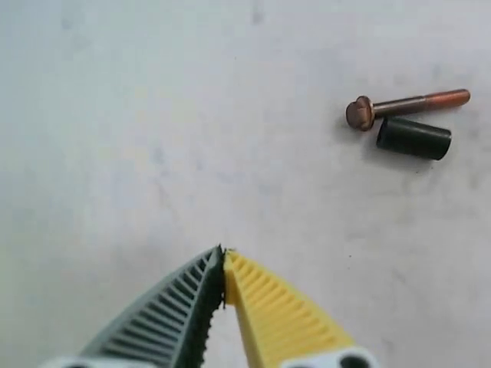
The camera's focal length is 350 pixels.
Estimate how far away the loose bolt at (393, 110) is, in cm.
21.8
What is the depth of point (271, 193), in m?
0.195
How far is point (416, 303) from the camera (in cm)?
16.8
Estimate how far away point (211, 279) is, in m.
0.111
